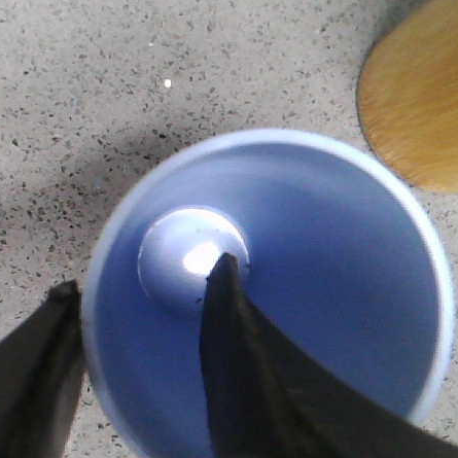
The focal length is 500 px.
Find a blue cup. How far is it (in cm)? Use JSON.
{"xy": [336, 246], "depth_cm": 14.0}
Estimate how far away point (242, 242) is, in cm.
19.8
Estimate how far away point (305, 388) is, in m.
0.08
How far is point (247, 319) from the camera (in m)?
0.10
